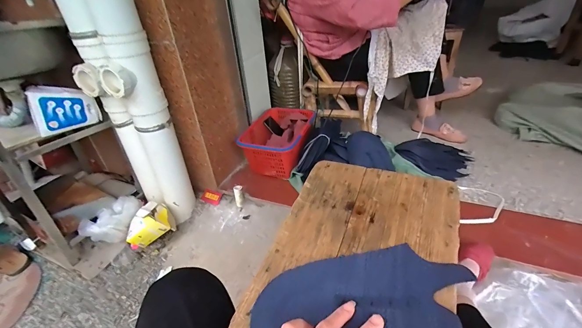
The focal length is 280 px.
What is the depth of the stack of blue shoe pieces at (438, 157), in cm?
112.4
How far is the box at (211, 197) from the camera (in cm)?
110.5
